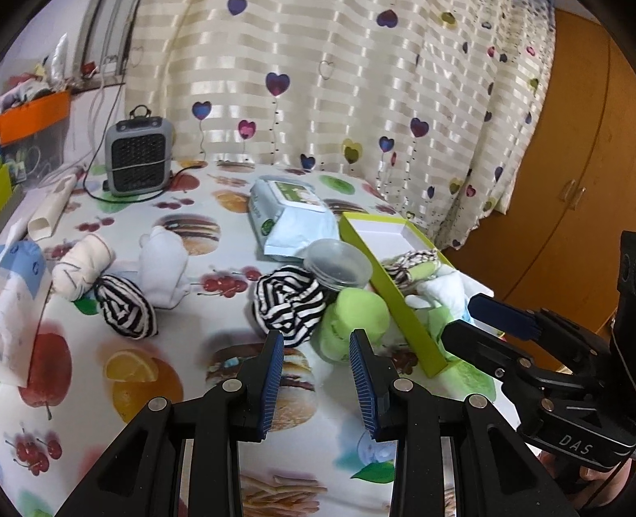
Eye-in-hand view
[request] Which lies at a shorter distance from the camera: pixel (430, 118) or pixel (293, 282)?
[reply] Looks like pixel (293, 282).
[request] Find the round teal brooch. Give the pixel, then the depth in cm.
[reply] This photo doesn't show any round teal brooch.
[request] Is it pixel (392, 277) or pixel (305, 447) that's closer to the camera?
[reply] Pixel (305, 447), by the look of it.
[request] Tell me how far into the scene the white sock at (162, 264) sits, measured from the camera.
[reply] Estimated at 20.4 cm.
[request] Which is farther out, the yellow-green box or pixel (178, 130)?
[reply] Pixel (178, 130) lies farther out.
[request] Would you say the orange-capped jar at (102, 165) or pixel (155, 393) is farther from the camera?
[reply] I can't tell, because I don't see any orange-capped jar.
[request] Distance of the black-and-white striped sock ball at (289, 303) from the lens?
[reply] Its depth is about 22.7 cm.
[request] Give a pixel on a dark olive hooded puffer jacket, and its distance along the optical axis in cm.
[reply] This photo doesn't show any dark olive hooded puffer jacket.
[request] At which pixel can you see a small grey heater, and how far away, in cm?
[reply] (138, 159), 30.3 cm
